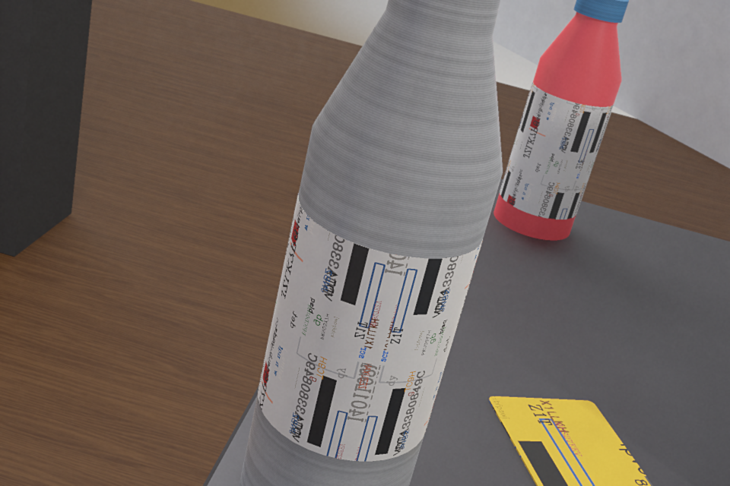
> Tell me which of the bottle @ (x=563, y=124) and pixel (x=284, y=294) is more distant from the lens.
the bottle @ (x=563, y=124)
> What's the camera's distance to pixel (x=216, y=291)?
about 2.35 m
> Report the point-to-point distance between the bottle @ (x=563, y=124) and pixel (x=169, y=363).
about 1.57 m
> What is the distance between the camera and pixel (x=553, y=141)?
about 0.60 m
